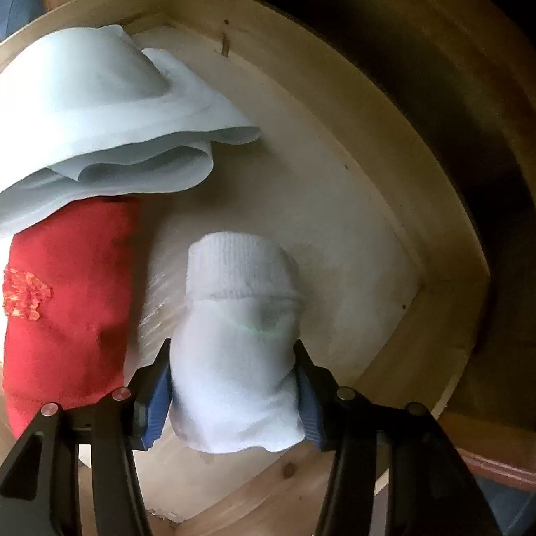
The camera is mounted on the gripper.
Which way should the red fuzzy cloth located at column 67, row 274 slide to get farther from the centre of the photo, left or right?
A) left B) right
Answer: A
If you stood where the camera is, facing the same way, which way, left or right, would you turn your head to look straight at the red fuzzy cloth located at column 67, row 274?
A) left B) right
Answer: A
